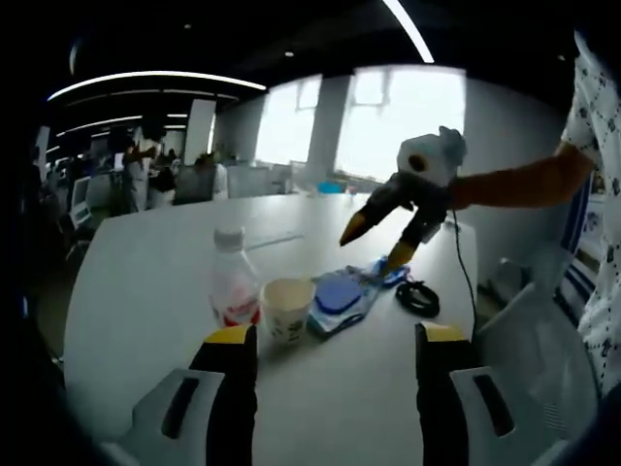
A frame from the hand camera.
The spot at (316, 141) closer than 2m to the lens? No
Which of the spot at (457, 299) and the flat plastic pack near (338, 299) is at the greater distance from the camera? spot at (457, 299)
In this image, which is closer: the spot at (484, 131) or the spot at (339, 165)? spot at (484, 131)
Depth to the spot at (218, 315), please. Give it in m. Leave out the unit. 0.19
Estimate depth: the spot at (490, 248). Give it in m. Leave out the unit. 1.82
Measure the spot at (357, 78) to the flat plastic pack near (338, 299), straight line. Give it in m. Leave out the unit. 3.35
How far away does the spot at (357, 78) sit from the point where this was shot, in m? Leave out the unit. 2.46
